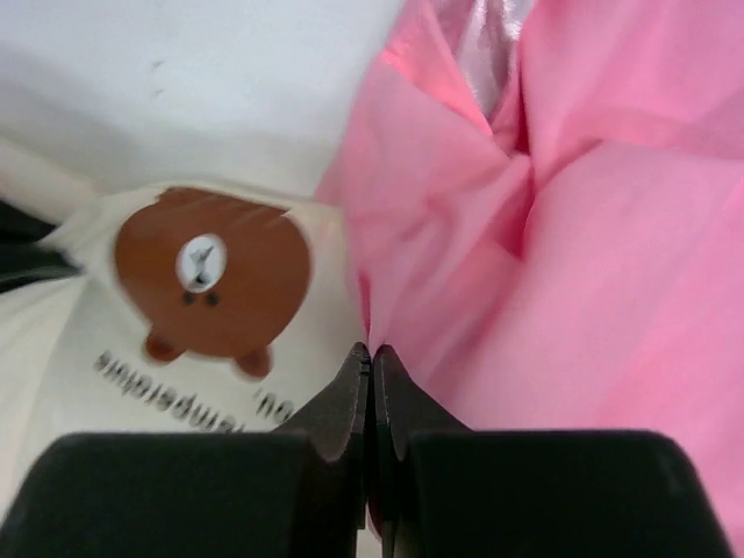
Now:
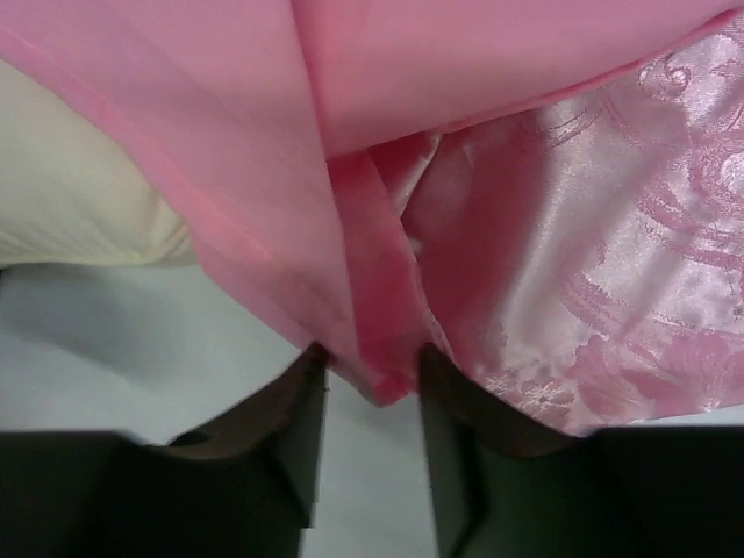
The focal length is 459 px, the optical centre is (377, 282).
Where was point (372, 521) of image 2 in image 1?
out of view
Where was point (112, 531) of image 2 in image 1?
on the gripper
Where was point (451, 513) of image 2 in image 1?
on the gripper
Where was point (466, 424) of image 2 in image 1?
on the gripper
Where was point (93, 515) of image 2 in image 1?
on the gripper
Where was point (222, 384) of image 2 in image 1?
out of view
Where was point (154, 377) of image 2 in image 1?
out of view
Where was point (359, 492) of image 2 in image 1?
out of view
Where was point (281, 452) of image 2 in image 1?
on the gripper
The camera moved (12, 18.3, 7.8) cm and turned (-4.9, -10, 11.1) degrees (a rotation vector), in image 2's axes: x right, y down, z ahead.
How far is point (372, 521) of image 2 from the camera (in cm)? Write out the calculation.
Match in image 1: out of view, so can't triangulate
Estimated depth ≈ 22.5 cm
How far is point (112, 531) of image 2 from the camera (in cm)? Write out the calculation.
Match in image 1: it moves with the camera, so can't triangulate
Estimated depth ≈ 3.4 cm
